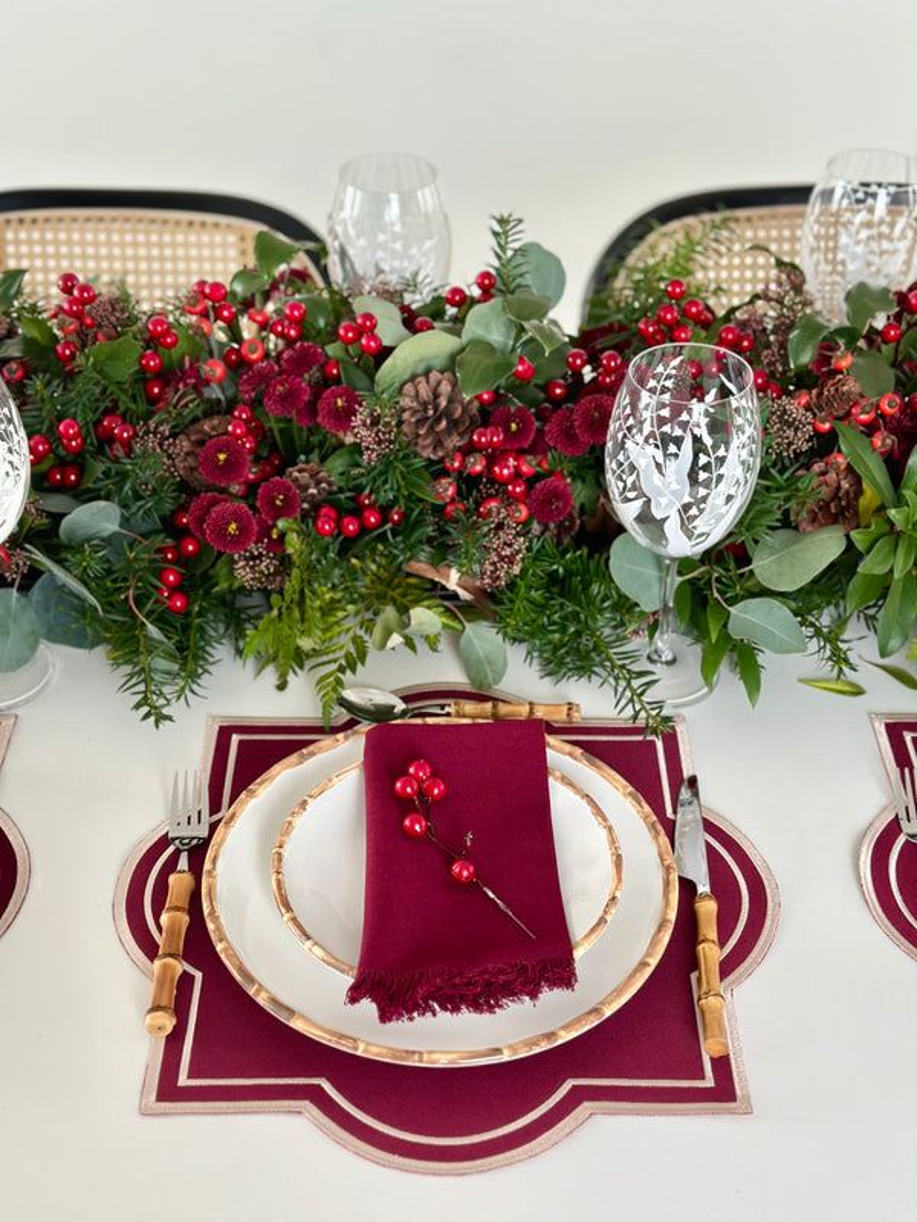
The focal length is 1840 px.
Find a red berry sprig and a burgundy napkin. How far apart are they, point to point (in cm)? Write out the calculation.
Red berry sprig: pixel (424, 827), depth ≈ 108.6 cm
Burgundy napkin: pixel (442, 911), depth ≈ 105.3 cm
Offset in the image plane ≈ 4.6 cm
Depth offset = 108.6 − 105.3 = 3.3 cm
Distance = √(offset in the image plane² + depth offset²) = √(4.6² + 3.3²) = 5.7 cm
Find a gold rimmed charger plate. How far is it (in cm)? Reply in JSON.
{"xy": [436, 1036], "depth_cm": 100.0}
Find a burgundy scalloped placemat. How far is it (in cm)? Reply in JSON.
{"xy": [454, 1097], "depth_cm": 99.3}
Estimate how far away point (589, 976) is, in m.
1.030
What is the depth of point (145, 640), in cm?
125.9
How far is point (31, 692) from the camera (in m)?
1.259
